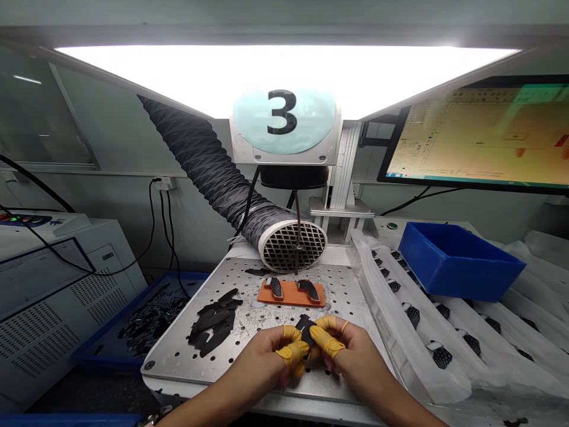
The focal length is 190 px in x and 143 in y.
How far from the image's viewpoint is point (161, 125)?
49.8 cm

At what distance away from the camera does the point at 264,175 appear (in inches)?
9.09

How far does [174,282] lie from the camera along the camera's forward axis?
1.18 metres

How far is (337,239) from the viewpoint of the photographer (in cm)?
59.5

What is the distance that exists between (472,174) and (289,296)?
52.8 centimetres

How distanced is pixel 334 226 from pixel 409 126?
0.44m

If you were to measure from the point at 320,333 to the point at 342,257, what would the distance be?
300 millimetres

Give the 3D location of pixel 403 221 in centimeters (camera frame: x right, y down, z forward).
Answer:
(41.0, 3.6, 63.9)

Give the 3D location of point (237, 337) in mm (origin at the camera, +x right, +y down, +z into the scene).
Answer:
(-70, 246, 284)

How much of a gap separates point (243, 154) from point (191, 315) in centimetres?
35.5

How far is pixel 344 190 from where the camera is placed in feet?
1.66

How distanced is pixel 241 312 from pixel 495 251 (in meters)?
0.45

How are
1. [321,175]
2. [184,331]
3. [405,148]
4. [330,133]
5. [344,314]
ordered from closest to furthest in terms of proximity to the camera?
[330,133]
[321,175]
[184,331]
[344,314]
[405,148]

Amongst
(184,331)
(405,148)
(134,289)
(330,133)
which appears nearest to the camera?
(330,133)

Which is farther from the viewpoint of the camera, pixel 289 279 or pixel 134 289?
pixel 134 289

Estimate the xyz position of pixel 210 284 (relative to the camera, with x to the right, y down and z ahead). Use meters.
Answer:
(-0.155, 0.197, 0.394)

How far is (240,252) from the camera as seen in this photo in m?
0.52

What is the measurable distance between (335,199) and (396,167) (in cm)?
17.5

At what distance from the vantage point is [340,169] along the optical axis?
18.69 inches

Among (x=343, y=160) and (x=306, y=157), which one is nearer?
(x=306, y=157)

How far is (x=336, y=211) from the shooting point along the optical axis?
1.662 feet

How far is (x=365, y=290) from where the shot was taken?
38.1 centimetres
